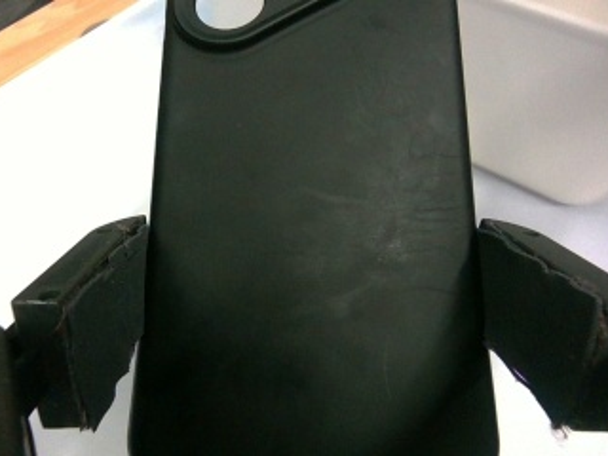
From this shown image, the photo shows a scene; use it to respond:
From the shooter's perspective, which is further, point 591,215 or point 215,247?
point 591,215

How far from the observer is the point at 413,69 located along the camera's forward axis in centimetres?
9.3

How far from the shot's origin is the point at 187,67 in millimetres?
90

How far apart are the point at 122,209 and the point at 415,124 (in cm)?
18.1

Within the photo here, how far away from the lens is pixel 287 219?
84mm

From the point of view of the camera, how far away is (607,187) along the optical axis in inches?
8.41

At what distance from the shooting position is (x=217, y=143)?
0.087m

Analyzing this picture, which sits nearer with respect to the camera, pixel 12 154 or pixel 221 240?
pixel 221 240

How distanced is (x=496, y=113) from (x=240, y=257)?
7.05 inches

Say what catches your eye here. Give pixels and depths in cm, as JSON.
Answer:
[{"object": "case", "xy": [310, 208], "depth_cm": 8.5}]

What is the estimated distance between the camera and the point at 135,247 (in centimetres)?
8.0

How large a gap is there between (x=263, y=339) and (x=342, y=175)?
0.037m

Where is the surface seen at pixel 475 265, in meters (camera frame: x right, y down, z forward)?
(0.035, 0.008, 0.087)

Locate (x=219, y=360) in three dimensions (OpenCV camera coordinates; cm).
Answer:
(-1.7, 2.6, 8.0)

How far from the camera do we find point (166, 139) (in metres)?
0.087

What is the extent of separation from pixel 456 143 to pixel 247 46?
0.165ft

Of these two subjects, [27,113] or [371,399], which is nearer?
[371,399]

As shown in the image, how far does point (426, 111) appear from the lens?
9.1 cm
